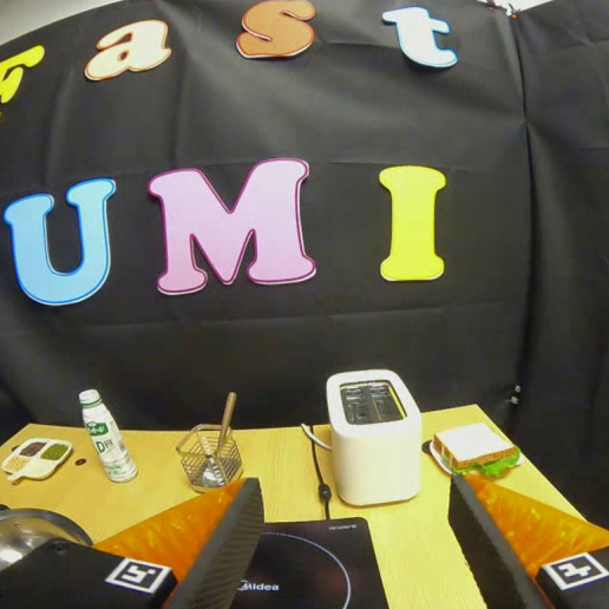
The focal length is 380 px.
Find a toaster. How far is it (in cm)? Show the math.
Position in the image: (373, 434)
Edge pixels: (331, 439), (421, 435)
Apparent size = sqrt((421 - 331)**2 + (439 - 435)**2) = 90 px
Actual size ~ 11.8 cm
Depth = focal length * actual size / apparent size = 380 * 11.8 / 90 = 49.8 cm
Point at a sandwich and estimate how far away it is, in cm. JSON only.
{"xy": [477, 450], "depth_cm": 53.6}
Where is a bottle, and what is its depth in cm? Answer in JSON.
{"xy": [105, 434], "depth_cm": 52.2}
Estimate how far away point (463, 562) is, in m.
0.359
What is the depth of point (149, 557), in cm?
7.2
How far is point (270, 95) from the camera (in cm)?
74.7
